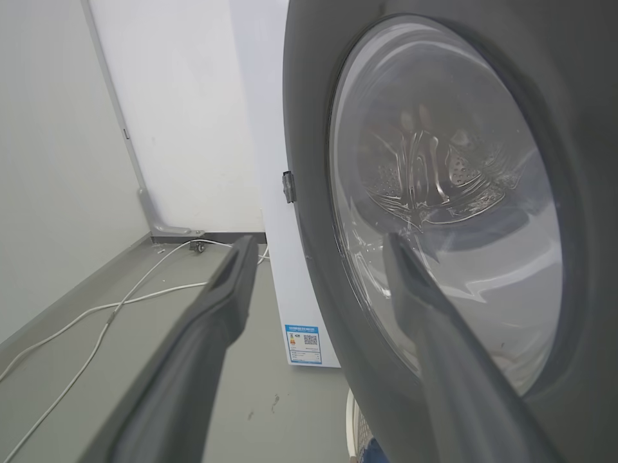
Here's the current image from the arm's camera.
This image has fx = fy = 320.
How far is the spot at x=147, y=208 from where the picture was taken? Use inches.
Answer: Approximately 49.7in.
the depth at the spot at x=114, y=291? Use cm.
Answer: Approximately 108.8cm.
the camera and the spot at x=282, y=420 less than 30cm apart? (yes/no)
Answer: No.
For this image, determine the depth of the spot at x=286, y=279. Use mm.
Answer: Approximately 589mm.
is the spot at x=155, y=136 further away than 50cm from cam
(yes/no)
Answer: Yes.
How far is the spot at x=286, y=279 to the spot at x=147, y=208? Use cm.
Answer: Approximately 91.1cm.
